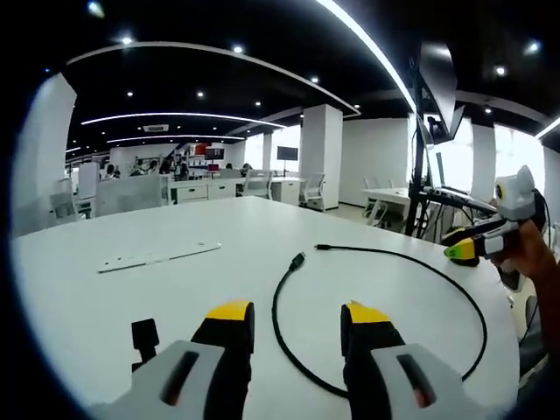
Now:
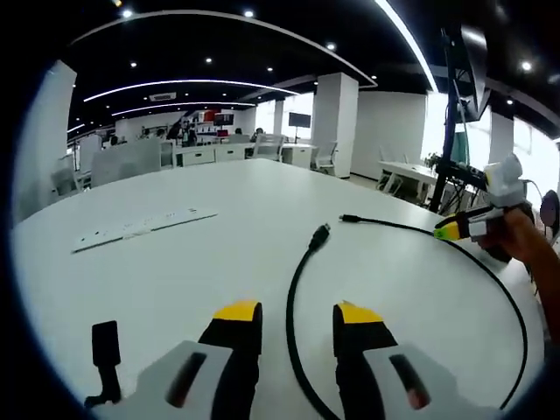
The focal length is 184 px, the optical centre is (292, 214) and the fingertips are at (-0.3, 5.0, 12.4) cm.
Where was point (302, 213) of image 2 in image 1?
[288, 245]
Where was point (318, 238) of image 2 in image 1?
[297, 262]
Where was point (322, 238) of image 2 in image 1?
[299, 263]
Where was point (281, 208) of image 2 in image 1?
[269, 241]
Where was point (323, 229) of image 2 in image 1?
[300, 256]
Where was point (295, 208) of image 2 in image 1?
[280, 241]
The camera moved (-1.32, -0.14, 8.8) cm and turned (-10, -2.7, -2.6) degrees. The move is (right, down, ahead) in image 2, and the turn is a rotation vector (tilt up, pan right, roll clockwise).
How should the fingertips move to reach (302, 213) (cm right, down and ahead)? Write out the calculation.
In image 1: (288, 245)
Lens distortion: small
Corrected for the turn = (288, 245) rotated by (10, 2.7, 2.6) degrees = (296, 213)
Parallax in x = 296 - 302 = -6 px, too small to triangulate
Depth ≈ 31.8 cm
Right of the camera ≈ 1.6 cm
Down from the camera ≈ -0.3 cm
Offset = (right, down, depth) - fingertips = (1.6, -0.3, 31.8) - (-0.3, 5.0, 12.4) = (1.9, -5.3, 19.4) cm
Would the fingertips close on that exact spot? no
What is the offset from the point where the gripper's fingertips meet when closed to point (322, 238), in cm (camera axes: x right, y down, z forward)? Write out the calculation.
In image 1: (299, 263)
Lens distortion: small
Corrected for the turn = (299, 263) rotated by (10, 2.7, 2.6) degrees = (306, 230)
Parallax in x = 306 - 322 = -16 px
Pixels from centre = 306 - 292 = 14 px
Depth = (focal length · move right - pixels from centre · move ahead) / parallax = (184 · (-1.32) - 14 · 8.8) / (-16) = (-242.88 - 123.2) / (-16) = -366.08 / (-16) = 22.9 cm
Right of the camera = (x - centre x) · depth / focal length = (322 - 292) · 22.9 / 184 = 3.7 cm
Down from the camera = (y - centre y) · depth / focal length = (238 - 214) · 22.9 / 184 = 3.0 cm
Offset = (right, down, depth) - fingertips = (3.7, 3.0, 22.9) - (-0.3, 5.0, 12.4) = (4.0, -2.0, 10.5) cm
Would the fingertips close on that exact spot? no
